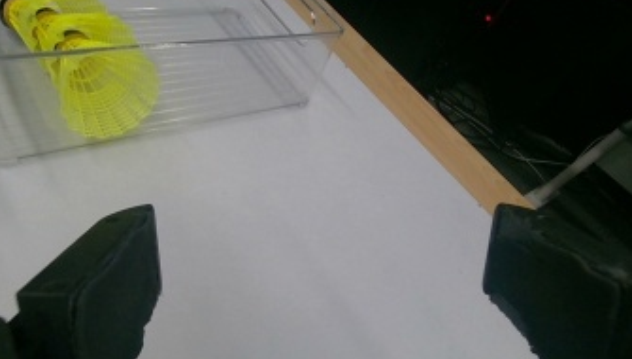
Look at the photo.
How far do you reckon the shuttlecocks located at x=99, y=85 is from the bin located at x=302, y=44?
5.7 inches
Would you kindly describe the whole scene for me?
A white tabletop with a wood-coloured edge fills most of the view, and a transparent container with nested yellow mesh shuttlecocks sits at the upper left. Two dark gripper fingers reach in from the lower left and lower right. Beyond the table edge it is dark, with some cables and a small red light visible.
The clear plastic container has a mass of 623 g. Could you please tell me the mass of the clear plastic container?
The clear plastic container has a mass of 623 g.
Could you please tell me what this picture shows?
It shows a robot gripper's two dark fingers over a white surface, with a clear plastic container holding yellow shuttlecocks at the upper left.
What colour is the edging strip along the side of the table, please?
Light wood brown.
